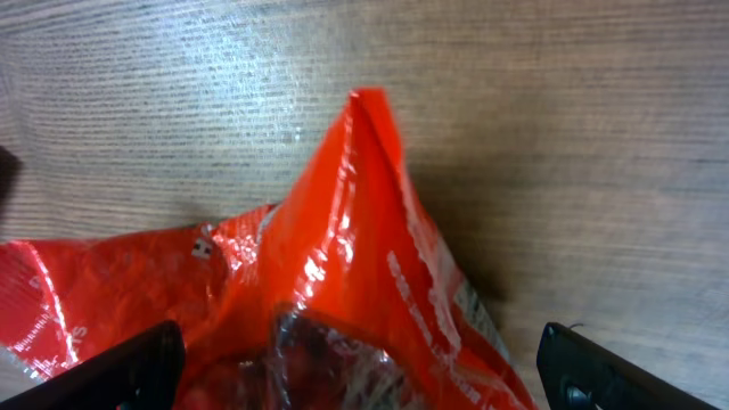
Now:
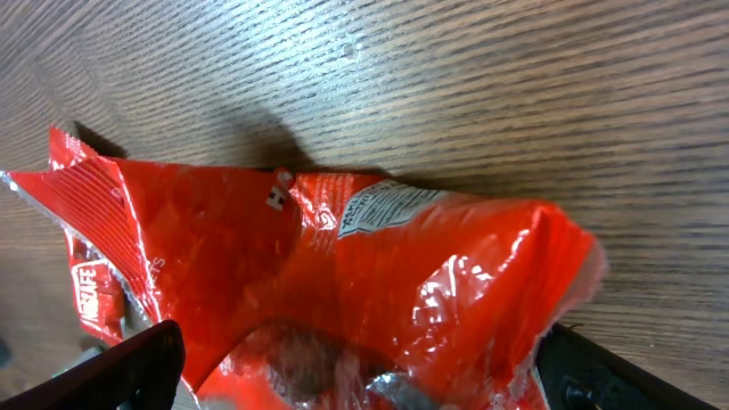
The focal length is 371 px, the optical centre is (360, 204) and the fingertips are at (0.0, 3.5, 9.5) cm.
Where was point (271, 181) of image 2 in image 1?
[195, 235]
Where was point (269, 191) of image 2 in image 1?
[193, 243]
